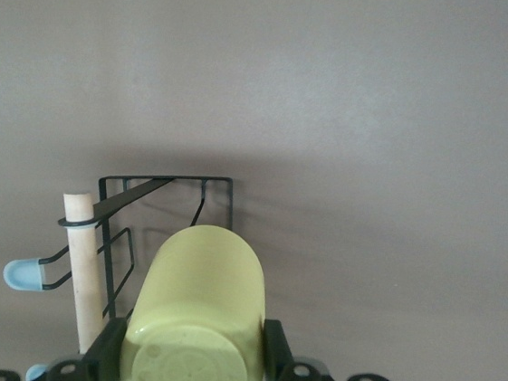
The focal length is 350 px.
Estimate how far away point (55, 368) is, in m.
0.115
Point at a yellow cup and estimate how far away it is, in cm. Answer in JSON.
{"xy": [193, 369], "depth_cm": 12.7}
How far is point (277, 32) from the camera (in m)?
0.304
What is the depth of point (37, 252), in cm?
37.5
